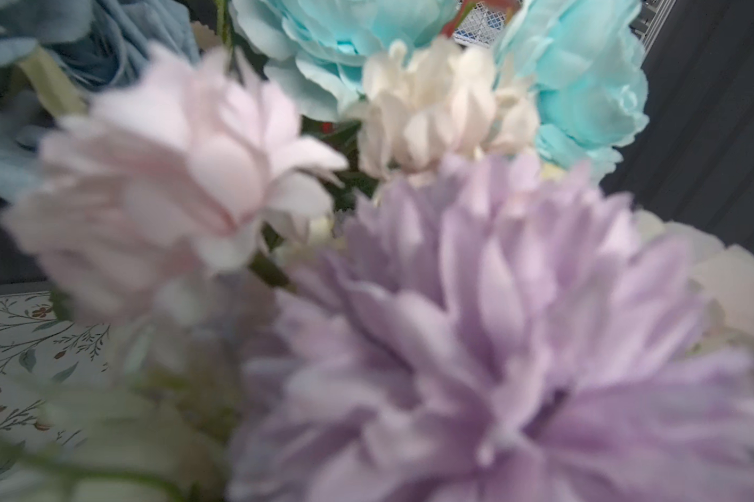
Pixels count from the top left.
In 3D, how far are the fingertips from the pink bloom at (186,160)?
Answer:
8.7 centimetres
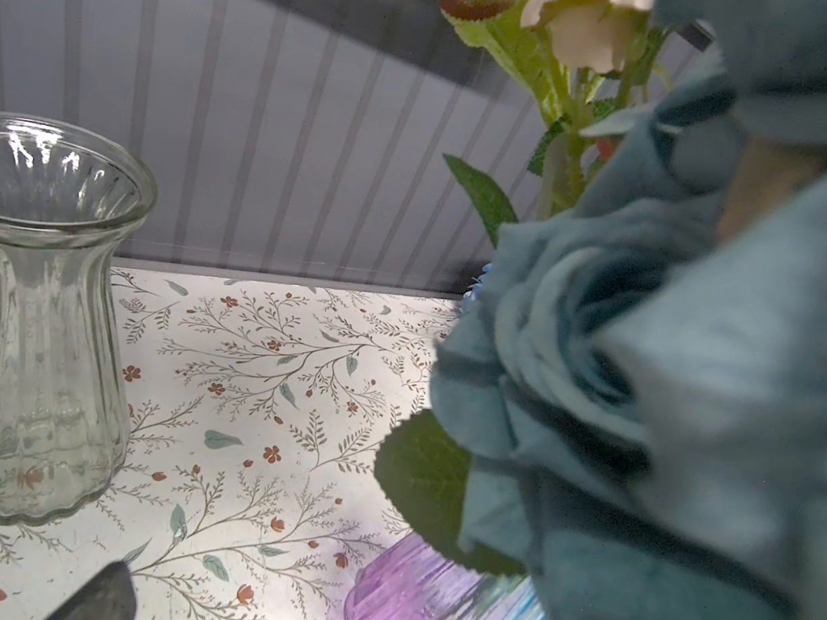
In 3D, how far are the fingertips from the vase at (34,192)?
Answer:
24.8 centimetres
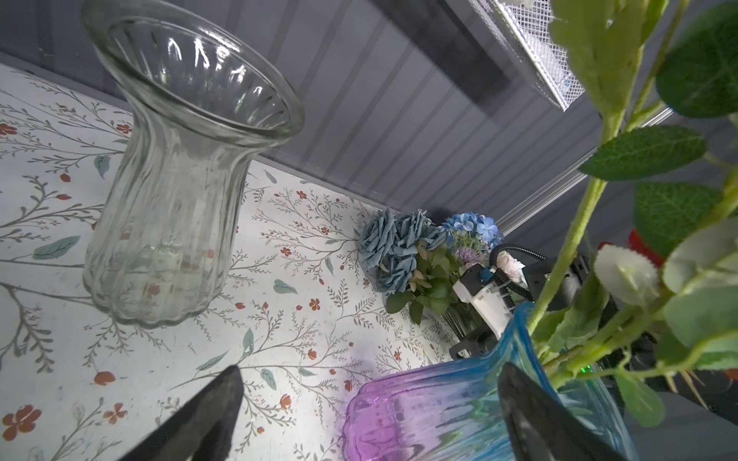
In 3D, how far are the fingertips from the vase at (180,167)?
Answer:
13.8 centimetres
